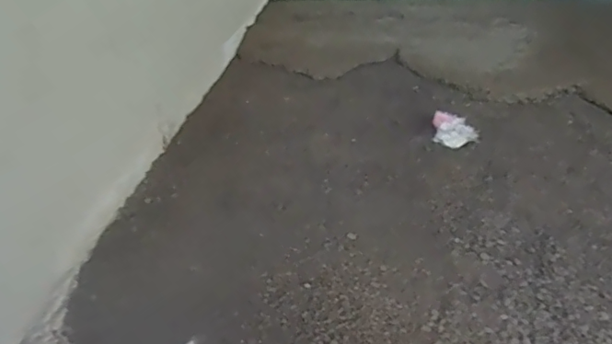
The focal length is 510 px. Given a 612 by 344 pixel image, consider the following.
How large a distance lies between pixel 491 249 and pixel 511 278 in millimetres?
86

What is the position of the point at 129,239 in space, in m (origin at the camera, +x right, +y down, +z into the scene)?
(-0.397, 0.152, 1.154)

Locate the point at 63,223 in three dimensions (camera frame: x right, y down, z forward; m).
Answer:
(-0.426, 0.090, 0.901)

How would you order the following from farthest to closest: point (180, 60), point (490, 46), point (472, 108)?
1. point (490, 46)
2. point (180, 60)
3. point (472, 108)

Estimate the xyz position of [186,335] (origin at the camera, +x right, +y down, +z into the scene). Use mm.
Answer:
(-215, 293, 922)

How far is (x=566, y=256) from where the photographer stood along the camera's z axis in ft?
3.461

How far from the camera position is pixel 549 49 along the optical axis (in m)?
2.020

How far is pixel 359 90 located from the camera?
1.759 metres

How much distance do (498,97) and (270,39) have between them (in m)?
0.981

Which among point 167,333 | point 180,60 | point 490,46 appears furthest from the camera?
point 490,46

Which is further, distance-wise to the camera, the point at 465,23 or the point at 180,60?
the point at 465,23

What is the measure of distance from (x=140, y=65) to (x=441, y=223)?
927 millimetres

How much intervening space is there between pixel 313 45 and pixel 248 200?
3.455 ft

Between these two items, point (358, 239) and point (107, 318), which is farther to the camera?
point (358, 239)

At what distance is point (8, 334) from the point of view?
87.3 cm

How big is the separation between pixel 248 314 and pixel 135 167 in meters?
0.536

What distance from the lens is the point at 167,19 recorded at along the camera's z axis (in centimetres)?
163.2

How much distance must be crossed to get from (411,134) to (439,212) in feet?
1.209

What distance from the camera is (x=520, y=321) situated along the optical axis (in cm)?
91.3

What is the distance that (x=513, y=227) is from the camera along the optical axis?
44.46 inches

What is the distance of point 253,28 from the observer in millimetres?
2278

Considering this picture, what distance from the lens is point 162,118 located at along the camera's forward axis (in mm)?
1459
